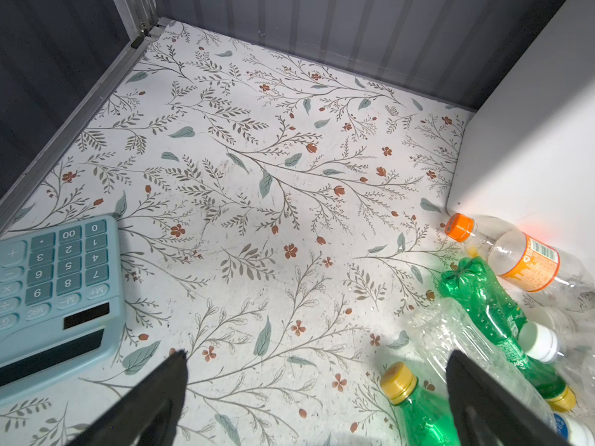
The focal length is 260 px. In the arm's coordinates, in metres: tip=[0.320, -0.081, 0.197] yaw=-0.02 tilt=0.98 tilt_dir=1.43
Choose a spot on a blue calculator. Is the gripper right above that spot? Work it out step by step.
Blue calculator: pixel (31, 299)
Spot straight below the gripper: (281, 372)
Offset right in the image ≈ -0.215 m
Offset up in the image ≈ 0.054 m
Image right, in the arm's axes = (cos(yaw), sin(yaw)) = (cos(-0.02), sin(-0.02)) = (1.000, -0.020)
Image up, in the arm's axes = (-sin(yaw), cos(yaw)) = (0.020, 1.000)
Move = offset right * image right + offset up * image up = -0.215 * (1.000, -0.020) + 0.054 * (0.020, 1.000) = (-0.214, 0.058) m
New position = tip + move = (0.320, -0.081) + (-0.214, 0.058) = (0.106, -0.023) m
Distance to move = sqrt((-0.214)^2 + 0.058^2) = 0.222 m
Lined up (within 0.02 m)? 0.222 >= 0.02, so no
